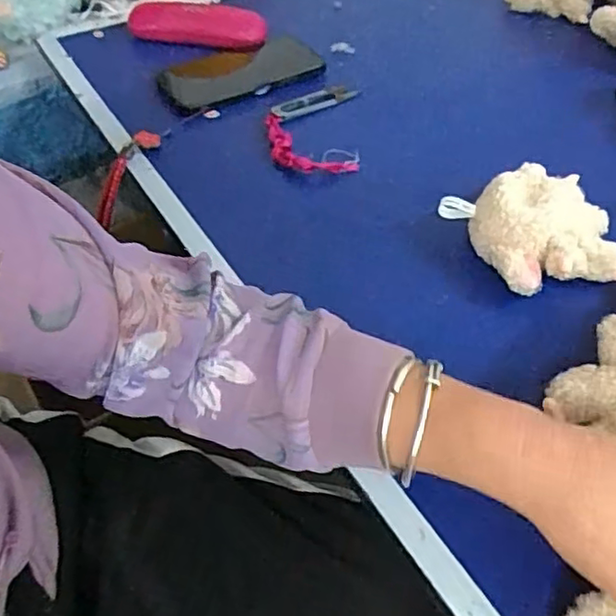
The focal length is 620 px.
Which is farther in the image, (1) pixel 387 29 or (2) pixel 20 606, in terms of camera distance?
(1) pixel 387 29

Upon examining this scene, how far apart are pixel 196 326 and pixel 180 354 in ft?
0.060

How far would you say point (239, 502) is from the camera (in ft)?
1.488

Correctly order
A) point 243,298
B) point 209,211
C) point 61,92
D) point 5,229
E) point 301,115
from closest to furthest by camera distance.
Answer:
point 5,229 → point 243,298 → point 209,211 → point 301,115 → point 61,92

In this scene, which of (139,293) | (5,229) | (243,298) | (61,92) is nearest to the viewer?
(5,229)

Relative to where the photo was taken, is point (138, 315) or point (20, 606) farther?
point (20, 606)

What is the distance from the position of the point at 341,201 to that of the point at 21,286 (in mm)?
311

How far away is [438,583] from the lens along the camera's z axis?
331 millimetres

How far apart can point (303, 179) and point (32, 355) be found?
31.4 cm

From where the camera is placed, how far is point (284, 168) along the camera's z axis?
555 millimetres

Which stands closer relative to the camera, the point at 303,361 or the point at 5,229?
the point at 5,229

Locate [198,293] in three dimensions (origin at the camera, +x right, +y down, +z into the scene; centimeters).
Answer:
(-6.3, -0.9, 36.4)

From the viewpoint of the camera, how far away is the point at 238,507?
1.482 ft

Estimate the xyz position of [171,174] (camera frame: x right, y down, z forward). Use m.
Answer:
(-0.118, -0.118, 0.547)

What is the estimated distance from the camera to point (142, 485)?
0.486 metres

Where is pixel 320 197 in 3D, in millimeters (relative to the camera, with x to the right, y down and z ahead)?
(12, -98, 541)

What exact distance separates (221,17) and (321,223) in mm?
296

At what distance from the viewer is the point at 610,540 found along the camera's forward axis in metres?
0.263

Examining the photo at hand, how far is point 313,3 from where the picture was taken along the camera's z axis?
2.433ft

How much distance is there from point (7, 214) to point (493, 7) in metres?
0.678

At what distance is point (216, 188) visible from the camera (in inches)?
21.28

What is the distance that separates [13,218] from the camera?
27.9 cm

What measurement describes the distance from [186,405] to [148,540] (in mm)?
152
